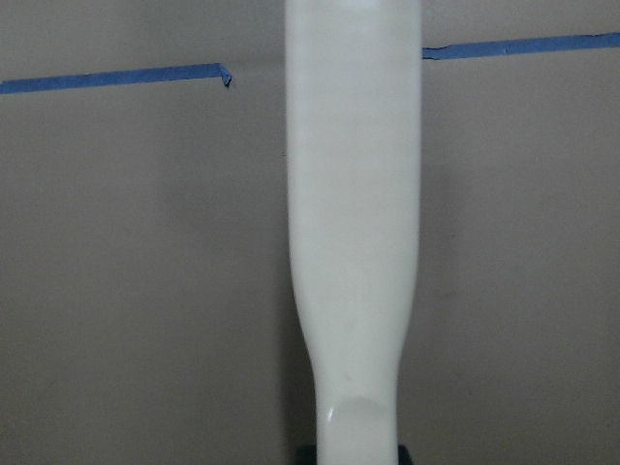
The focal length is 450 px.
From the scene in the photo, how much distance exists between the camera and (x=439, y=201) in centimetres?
32.0

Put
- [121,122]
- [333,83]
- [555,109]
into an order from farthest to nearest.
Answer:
[121,122], [555,109], [333,83]

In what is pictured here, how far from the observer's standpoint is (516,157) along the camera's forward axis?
0.32m

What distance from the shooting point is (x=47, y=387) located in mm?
341

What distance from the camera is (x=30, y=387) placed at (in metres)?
0.34

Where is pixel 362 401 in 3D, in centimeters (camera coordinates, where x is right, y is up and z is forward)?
(1.5, -4.8, 12.7)

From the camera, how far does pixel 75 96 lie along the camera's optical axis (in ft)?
1.10

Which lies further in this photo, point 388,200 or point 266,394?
point 266,394

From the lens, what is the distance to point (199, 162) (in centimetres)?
33.0

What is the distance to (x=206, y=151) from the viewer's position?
0.33 metres

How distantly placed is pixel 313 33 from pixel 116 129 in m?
0.26

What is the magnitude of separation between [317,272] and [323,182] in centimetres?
2.5

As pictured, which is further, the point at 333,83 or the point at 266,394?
the point at 266,394

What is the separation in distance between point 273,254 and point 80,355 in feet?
0.55

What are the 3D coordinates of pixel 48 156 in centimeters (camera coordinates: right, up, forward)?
(-19.8, 5.6, 33.8)

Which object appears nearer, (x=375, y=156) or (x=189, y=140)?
(x=375, y=156)

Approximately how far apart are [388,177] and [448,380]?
0.803 feet

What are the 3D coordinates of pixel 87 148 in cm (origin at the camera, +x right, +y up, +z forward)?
(-16.8, 6.2, 33.6)

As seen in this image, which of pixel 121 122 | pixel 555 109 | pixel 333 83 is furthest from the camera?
pixel 121 122

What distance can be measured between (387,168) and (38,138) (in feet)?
1.04

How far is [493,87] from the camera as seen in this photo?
1.034 feet

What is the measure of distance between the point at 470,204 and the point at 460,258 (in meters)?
0.04

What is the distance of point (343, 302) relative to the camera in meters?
0.12
